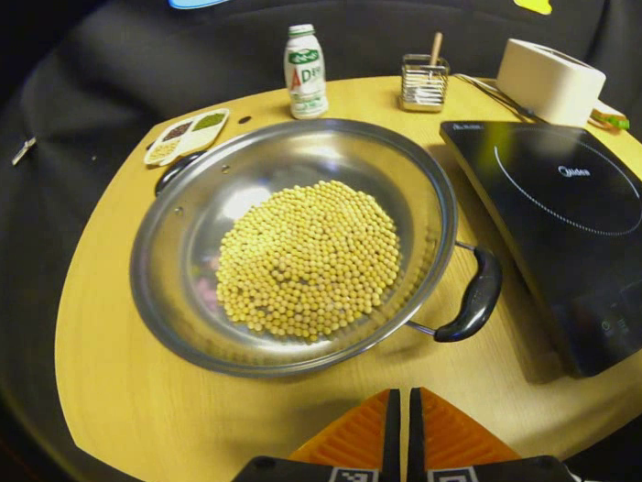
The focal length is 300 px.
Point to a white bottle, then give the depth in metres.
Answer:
(305, 71), 0.401 metres

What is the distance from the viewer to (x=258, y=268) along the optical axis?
10.75 inches

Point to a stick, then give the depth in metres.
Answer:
(437, 47), 0.403 metres

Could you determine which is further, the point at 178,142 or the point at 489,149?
the point at 178,142

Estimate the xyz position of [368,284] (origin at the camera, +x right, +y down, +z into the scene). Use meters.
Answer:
(0.039, 0.041, 0.241)

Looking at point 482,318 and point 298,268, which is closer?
point 482,318

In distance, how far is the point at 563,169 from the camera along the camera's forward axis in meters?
0.241

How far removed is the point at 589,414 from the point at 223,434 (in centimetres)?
30.6

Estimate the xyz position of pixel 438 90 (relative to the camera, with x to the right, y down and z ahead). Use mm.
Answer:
(180, -302, 417)

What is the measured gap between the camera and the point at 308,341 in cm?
22.0

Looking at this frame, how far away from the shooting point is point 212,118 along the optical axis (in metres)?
0.522

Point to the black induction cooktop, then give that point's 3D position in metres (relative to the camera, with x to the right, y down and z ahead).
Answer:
[579,230], at (0.230, -0.016, 0.190)

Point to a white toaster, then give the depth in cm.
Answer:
(551, 81), 32.0 cm

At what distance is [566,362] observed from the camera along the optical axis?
132 mm

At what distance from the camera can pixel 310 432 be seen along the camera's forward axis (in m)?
0.177

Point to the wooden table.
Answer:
(121, 399)

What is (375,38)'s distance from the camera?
1.873 feet

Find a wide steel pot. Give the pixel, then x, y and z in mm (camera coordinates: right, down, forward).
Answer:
(295, 244), at (-25, 3, 283)

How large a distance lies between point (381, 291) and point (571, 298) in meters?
0.155

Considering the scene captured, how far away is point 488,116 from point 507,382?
0.502m

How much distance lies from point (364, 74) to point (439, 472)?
2.733 feet

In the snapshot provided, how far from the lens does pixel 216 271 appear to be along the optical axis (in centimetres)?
27.5

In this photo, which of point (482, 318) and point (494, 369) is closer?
point (482, 318)
